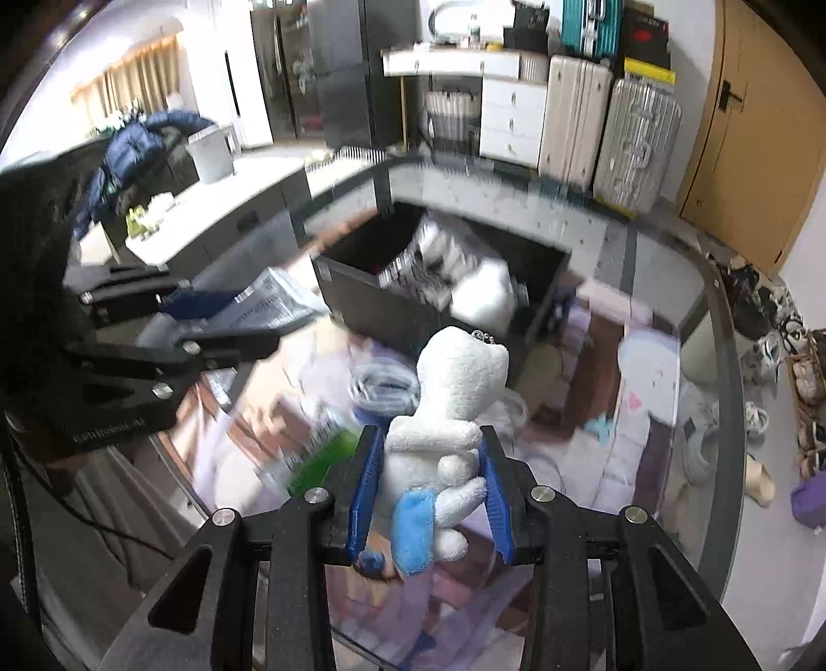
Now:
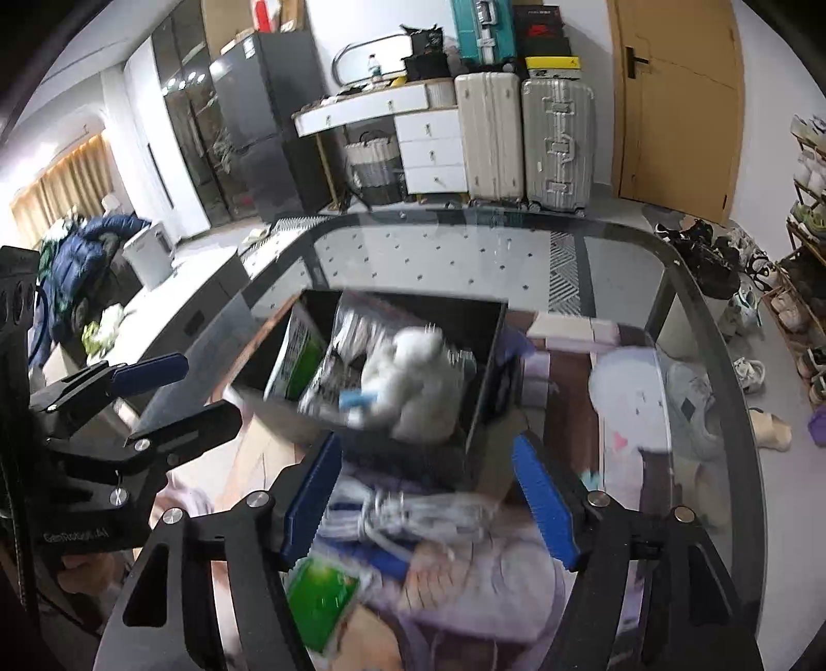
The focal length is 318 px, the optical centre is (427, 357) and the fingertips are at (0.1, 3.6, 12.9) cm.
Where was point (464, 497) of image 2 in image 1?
[507, 391]
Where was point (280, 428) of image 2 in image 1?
[345, 305]
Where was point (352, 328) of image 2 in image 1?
[434, 238]
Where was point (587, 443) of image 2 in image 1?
[608, 391]
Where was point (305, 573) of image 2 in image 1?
[338, 441]
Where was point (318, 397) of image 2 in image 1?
[397, 284]
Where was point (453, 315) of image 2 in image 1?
[521, 253]
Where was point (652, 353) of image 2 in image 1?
[676, 345]
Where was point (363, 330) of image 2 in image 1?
[443, 243]
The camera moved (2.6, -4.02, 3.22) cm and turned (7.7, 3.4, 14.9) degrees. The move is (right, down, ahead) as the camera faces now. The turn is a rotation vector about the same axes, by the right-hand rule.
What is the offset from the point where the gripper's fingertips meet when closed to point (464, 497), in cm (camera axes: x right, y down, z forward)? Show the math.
Match in image 1: (507, 391)
Lens distortion: too large to triangulate
Depth by eye ≈ 17.9 cm
Right of the camera ≈ 2.2 cm
Down from the camera ≈ 8.5 cm
From the fingertips = (right, down, depth) - fingertips = (2.2, 8.5, 17.9) - (0.1, 3.6, 12.9) = (2.1, 4.9, 5.0) cm
If I closed now, would that point be between the fingertips? no
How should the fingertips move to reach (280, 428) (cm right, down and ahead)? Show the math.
Match in image 1: (345, 305)
Lens distortion: too large to triangulate
Depth by eye ≈ 21.3 cm
Right of the camera ≈ -11.0 cm
Down from the camera ≈ 5.2 cm
From the fingertips = (right, down, depth) - fingertips = (-11.0, 5.2, 21.3) - (0.1, 3.6, 12.9) = (-11.1, 1.6, 8.4) cm
If I closed now, would that point be between the fingertips? no
